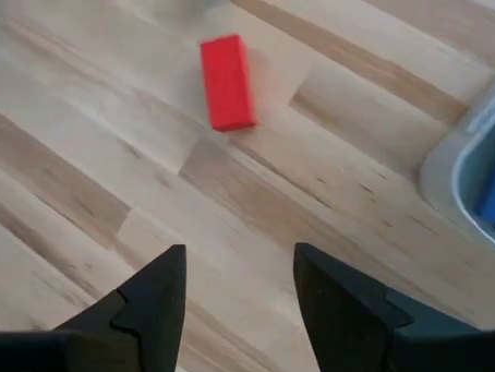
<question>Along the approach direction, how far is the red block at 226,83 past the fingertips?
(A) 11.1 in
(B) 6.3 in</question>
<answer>B</answer>
